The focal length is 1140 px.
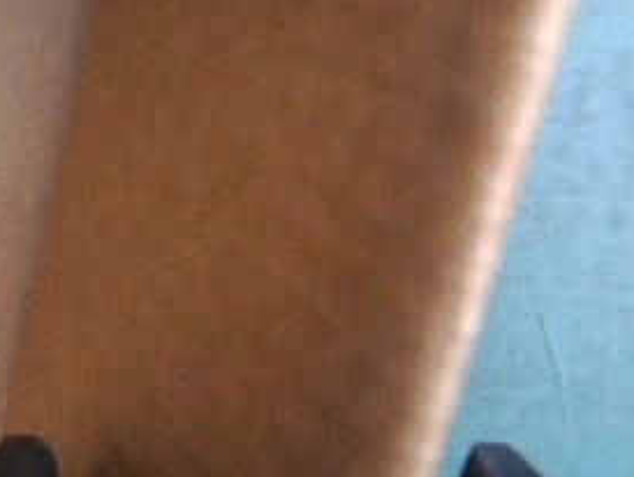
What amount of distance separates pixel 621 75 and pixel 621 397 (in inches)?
2.04

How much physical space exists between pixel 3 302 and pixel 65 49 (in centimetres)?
4.0

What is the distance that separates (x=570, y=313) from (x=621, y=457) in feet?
0.09

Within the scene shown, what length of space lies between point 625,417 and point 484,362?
0.03 metres

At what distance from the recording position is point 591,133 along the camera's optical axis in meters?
0.18

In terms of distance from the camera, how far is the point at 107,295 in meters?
0.14

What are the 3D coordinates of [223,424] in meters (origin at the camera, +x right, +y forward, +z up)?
(-0.008, 0.102, -0.017)

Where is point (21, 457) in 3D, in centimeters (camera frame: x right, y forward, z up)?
(-2.9, 11.0, -2.1)

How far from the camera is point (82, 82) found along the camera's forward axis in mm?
163

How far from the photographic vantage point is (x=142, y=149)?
0.439ft

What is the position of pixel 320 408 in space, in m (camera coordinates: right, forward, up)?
(0.000, 0.087, -0.013)

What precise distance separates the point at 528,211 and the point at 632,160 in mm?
18

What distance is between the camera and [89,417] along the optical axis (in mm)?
136

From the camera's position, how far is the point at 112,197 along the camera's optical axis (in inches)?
5.57

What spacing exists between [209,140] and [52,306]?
0.06 metres

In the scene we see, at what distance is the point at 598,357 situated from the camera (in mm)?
187

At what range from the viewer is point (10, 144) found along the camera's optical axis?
0.17m

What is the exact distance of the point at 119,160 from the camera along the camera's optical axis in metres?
0.14
